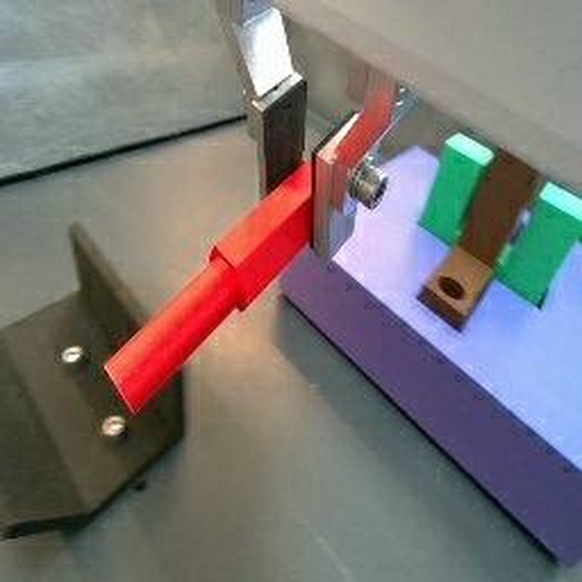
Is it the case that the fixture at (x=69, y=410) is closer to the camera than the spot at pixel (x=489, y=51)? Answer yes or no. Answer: no
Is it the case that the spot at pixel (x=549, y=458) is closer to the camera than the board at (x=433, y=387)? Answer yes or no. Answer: yes
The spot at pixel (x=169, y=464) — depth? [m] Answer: about 0.20m
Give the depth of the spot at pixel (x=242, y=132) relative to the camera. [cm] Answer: about 48cm
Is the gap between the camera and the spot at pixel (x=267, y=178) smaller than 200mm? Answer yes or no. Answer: yes
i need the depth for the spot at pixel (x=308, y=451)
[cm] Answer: about 22cm
